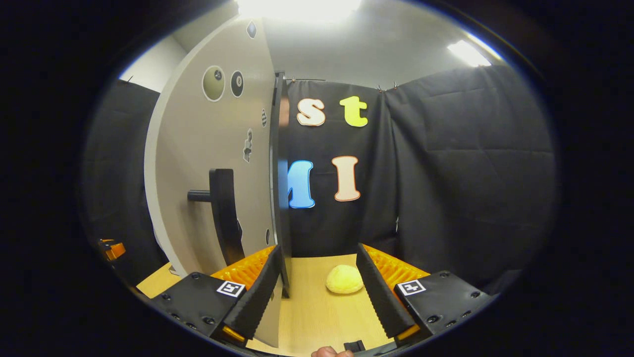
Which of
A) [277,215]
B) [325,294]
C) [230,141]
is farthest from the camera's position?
[325,294]

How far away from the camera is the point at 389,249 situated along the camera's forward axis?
89.5 cm

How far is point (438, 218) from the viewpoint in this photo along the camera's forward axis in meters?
0.626

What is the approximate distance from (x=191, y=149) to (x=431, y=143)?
0.978 metres

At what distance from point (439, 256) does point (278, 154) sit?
91.7 centimetres

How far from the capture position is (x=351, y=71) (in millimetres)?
1113

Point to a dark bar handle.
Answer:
(223, 213)

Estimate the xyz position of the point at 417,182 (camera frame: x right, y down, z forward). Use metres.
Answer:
(0.580, 0.002, 0.785)

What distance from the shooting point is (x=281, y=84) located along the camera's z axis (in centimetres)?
37.0

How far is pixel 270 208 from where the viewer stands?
38.9 cm

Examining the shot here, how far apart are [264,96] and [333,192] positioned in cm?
75.0

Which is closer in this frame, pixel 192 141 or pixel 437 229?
pixel 192 141

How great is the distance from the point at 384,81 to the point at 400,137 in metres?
0.715

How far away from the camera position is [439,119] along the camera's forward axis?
625 millimetres

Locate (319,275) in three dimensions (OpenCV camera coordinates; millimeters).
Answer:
(12, 527, 666)

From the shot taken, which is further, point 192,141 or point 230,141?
point 230,141

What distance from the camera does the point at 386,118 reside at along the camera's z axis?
3.362ft

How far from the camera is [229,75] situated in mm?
148
